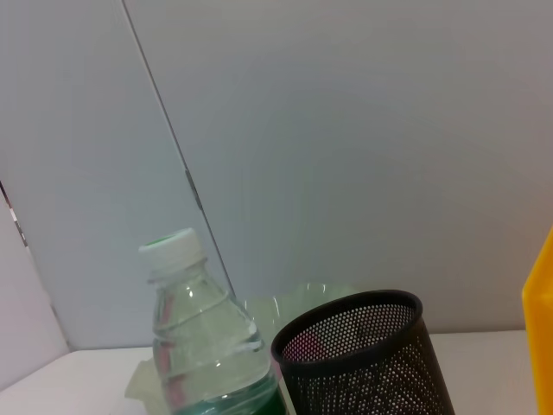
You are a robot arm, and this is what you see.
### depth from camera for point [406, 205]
Approximately 44.7cm.

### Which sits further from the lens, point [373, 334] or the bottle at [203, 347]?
Point [373, 334].

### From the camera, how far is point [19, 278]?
Approximately 81.0cm.

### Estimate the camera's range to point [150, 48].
Approximately 55.2cm.

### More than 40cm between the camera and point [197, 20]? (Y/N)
Y.

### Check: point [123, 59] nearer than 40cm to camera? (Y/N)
N.

